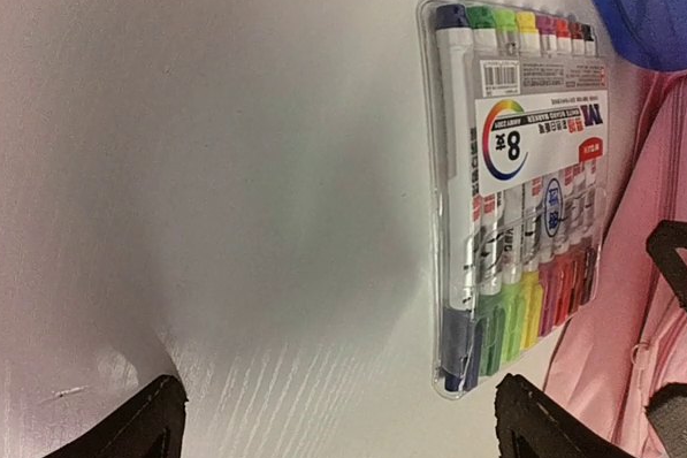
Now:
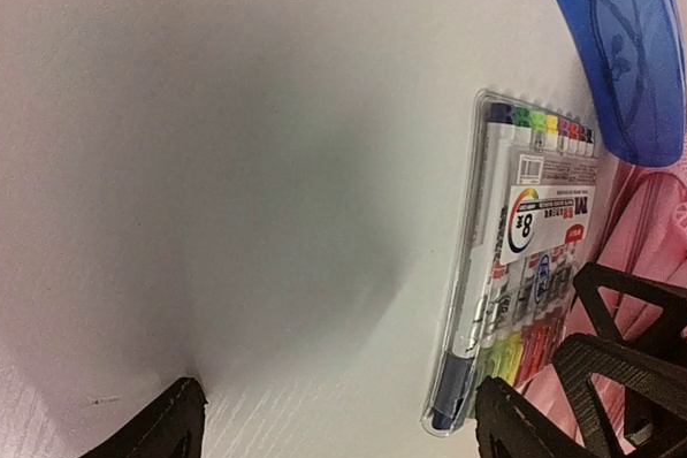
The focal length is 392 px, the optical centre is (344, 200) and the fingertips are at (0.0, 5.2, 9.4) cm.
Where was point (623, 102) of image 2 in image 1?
out of view
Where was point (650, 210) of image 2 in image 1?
[684, 116]
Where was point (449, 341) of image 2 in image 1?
[443, 293]
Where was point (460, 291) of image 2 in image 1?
[444, 234]
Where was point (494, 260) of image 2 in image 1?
[475, 192]
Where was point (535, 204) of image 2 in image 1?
[520, 118]
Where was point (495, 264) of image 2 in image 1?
[478, 196]
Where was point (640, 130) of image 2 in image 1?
[653, 27]
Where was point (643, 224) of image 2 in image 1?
[679, 133]
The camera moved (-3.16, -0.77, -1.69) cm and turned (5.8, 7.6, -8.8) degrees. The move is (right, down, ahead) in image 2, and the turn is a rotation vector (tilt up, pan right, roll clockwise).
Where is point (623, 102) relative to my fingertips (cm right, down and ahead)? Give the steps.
In image 1: out of view, so can't triangulate
Depth ≈ 17.8 cm
Right of the camera ≈ 15.7 cm
Down from the camera ≈ -5.5 cm
From the fingertips = (right, down, depth) - fingertips = (15.7, -5.5, 17.8) - (0.0, 5.2, 9.4) = (15.7, -10.7, 8.4) cm
Between the fingers? no
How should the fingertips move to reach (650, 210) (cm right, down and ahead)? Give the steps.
In image 1: (684, 116)
Lens distortion: too large to triangulate
Depth ≈ 21.9 cm
Right of the camera ≈ 21.6 cm
Down from the camera ≈ 0.7 cm
From the fingertips = (right, down, depth) - fingertips = (21.6, 0.7, 21.9) - (0.0, 5.2, 9.4) = (21.6, -4.5, 12.5) cm
Between the fingers? no
